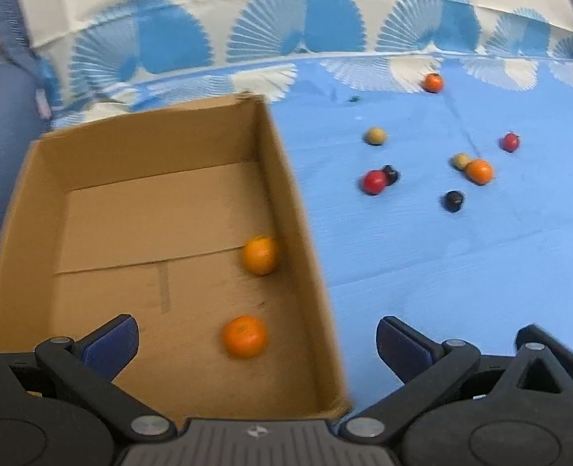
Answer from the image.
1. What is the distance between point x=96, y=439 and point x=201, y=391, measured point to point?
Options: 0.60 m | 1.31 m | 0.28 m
0.28 m
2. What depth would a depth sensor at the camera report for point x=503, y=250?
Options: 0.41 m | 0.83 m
0.41 m
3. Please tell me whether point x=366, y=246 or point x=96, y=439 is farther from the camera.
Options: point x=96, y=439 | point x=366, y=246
point x=366, y=246
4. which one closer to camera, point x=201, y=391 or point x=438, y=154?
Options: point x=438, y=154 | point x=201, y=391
point x=201, y=391
